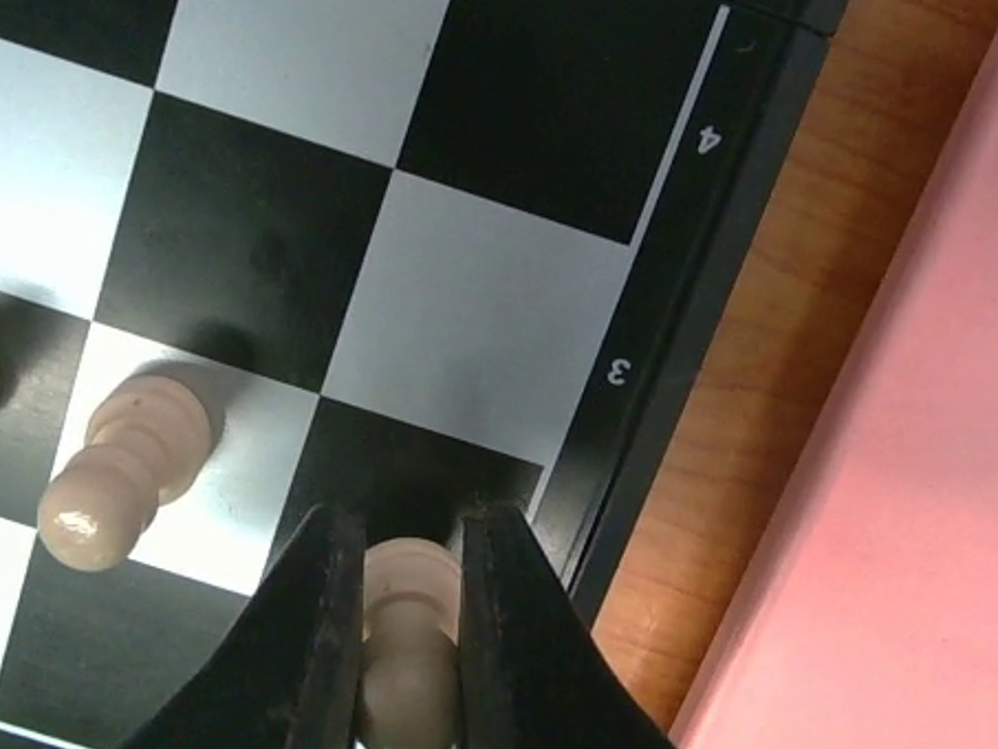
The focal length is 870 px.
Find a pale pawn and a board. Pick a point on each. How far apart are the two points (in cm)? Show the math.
Pale pawn: pixel (146, 450), depth: about 10.1 cm
Board: pixel (342, 76), depth: about 10.7 cm
Gap across the image: about 5.0 cm
Depth gap = 10.7 - 10.1 = 0.6 cm
Straight-line distance = sqrt(gap across the image^2 + depth gap^2) = sqrt(5.0^2 + 0.6^2) = 5.0 cm
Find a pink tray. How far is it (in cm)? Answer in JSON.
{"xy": [919, 631], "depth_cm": 13.3}
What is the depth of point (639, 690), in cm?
14.0
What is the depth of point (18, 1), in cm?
10.6
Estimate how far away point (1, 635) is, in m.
0.12
